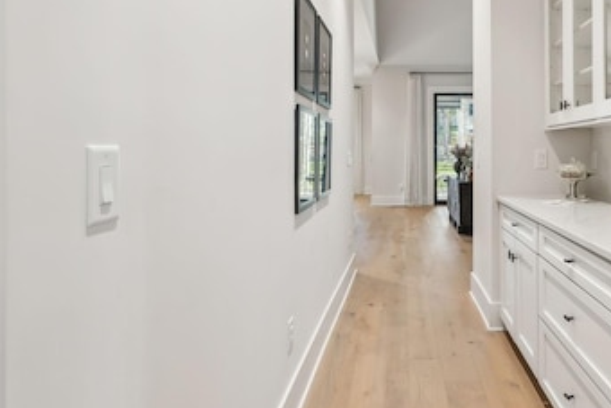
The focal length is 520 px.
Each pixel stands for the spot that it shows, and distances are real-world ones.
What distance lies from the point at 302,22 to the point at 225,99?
101 cm

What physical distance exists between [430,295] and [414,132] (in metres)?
6.28

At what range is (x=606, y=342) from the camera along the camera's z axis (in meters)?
1.47

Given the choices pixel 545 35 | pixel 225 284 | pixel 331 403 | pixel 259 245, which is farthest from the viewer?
pixel 545 35

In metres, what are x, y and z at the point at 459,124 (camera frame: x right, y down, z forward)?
(3.09, -1.59, 10.07)

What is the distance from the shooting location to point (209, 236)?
1.29 metres

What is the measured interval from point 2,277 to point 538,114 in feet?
10.0

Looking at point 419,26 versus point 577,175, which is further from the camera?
point 419,26

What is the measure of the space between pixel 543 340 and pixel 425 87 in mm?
8222

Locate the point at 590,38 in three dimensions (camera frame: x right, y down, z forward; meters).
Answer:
(1.42, -0.83, 2.36)

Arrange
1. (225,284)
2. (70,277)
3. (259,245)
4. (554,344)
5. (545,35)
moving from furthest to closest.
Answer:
(545,35) > (554,344) > (259,245) > (225,284) > (70,277)

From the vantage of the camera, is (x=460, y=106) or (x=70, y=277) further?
(x=460, y=106)

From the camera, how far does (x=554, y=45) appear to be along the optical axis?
2889 millimetres

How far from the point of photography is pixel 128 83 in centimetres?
92

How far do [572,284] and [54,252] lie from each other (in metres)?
1.62

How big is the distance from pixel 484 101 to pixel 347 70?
117 cm

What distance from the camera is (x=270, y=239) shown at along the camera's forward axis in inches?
72.7

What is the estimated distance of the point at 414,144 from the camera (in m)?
9.86

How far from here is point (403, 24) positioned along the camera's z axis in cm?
868

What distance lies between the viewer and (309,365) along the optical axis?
8.47 ft

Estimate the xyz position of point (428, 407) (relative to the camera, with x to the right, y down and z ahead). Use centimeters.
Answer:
(55, 88, 233)

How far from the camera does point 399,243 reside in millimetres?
6111

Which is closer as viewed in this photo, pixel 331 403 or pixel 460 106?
pixel 331 403
